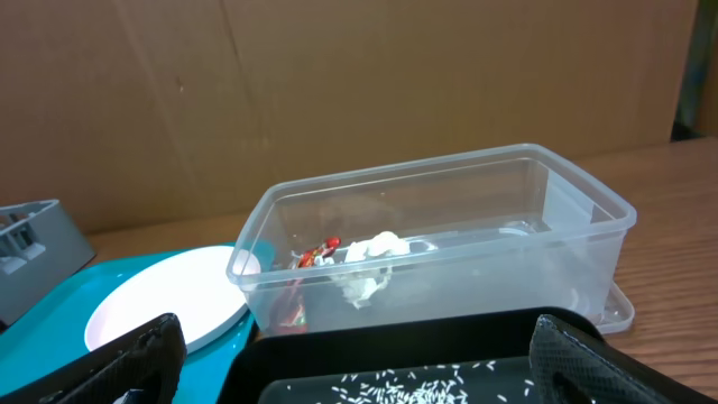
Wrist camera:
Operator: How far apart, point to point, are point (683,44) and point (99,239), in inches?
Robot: 39.8 inches
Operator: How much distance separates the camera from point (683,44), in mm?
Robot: 544 millimetres
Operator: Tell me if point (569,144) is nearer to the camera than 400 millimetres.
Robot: no
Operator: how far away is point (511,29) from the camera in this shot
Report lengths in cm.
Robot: 53.1 centimetres
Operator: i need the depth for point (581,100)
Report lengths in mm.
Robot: 579 millimetres
